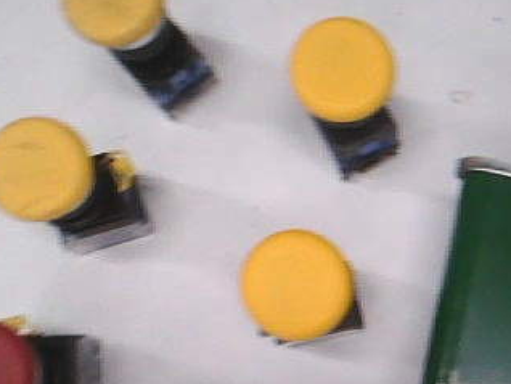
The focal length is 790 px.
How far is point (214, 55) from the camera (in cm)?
35.8
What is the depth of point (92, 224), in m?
0.312
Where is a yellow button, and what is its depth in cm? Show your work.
Location: (343, 58)
Edge pixels: (291, 69), (394, 69)
Size in pixels = 394 - 291 = 103 px
True size ≈ 3.6 cm
Distance from the camera = focal length × true size / size in pixels = 790 × 3.6 / 103 = 27.6 cm
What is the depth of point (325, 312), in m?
0.261
